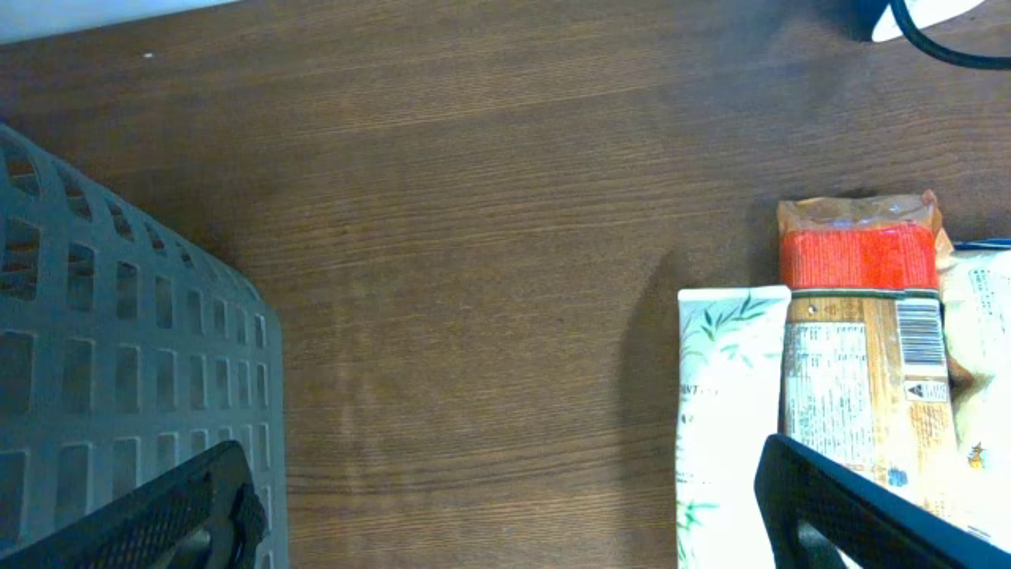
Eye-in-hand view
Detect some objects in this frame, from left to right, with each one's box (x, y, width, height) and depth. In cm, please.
- gray plastic basket: [0, 125, 288, 442]; 21.0 cm
- white tube: [675, 286, 116, 283]; 29.9 cm
- brown snack package: [784, 296, 176, 227]; 29.6 cm

